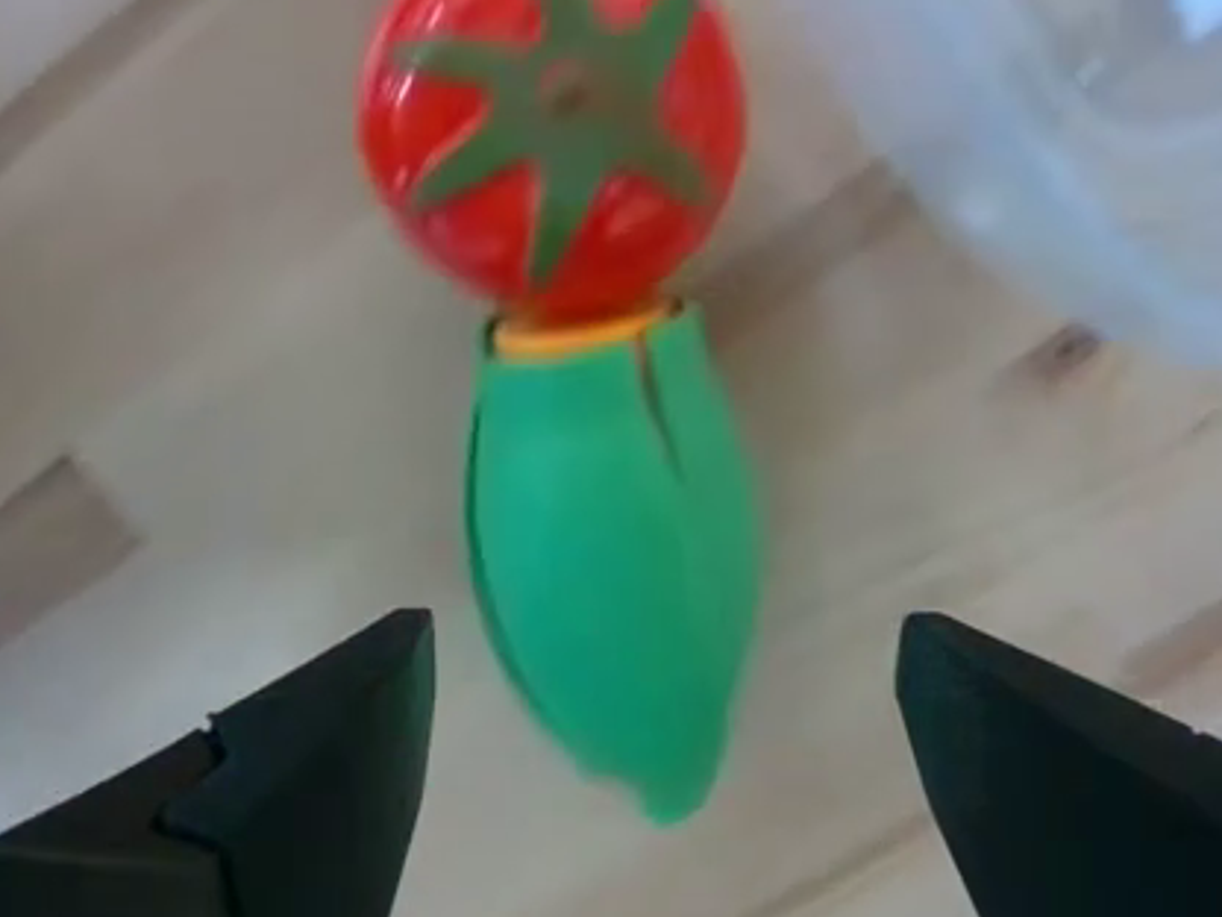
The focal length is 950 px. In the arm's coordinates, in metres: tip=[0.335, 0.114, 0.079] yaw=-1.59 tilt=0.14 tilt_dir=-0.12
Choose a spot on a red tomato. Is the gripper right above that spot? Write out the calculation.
Red tomato: at (556, 110)
Spot straight below the gripper: (651, 573)
Error right in the image: about -0.013 m
Error up in the image: about 0.063 m
Image right, in the arm's axes = (cos(yaw), sin(yaw)) = (cos(-1.59), sin(-1.59)) = (-0.019, -1.000)
Image up, in the arm's axes = (-sin(yaw), cos(yaw)) = (1.000, -0.019)
Move = error right * image right + error up * image up = -0.013 * (-0.019, -1.000) + 0.063 * (1.000, -0.019) = (0.063, 0.012) m
Target = tip + move = (0.335, 0.114) + (0.063, 0.012) = (0.398, 0.126) m
Distance to move = sqrt(0.063^2 + 0.012^2) = 0.064 m
Lined up (within 0.02 m)? 0.064 >= 0.02, so no
